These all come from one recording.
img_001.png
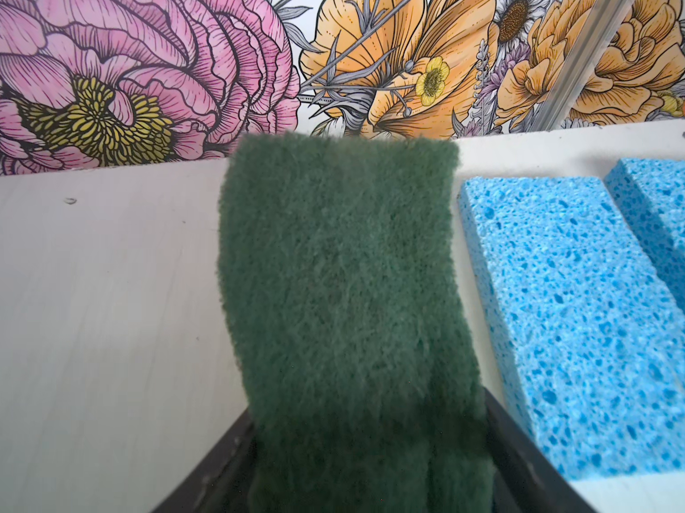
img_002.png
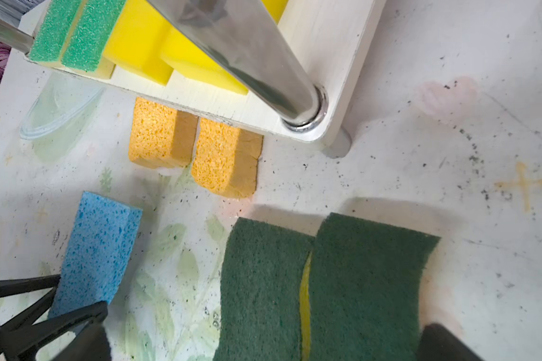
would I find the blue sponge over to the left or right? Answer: left
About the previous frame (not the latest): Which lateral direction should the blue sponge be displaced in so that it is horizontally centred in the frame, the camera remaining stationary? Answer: left
